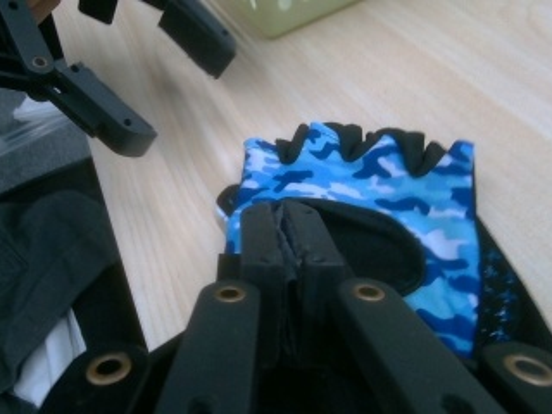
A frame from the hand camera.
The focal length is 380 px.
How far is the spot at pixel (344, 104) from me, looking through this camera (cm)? 20.1 cm.
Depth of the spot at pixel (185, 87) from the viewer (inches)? 8.9 in.
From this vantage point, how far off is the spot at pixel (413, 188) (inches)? 5.3 in.
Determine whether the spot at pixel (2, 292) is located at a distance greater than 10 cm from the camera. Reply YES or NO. YES.
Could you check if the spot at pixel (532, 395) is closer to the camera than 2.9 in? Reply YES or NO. YES.
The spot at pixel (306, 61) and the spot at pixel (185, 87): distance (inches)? 2.9 in.
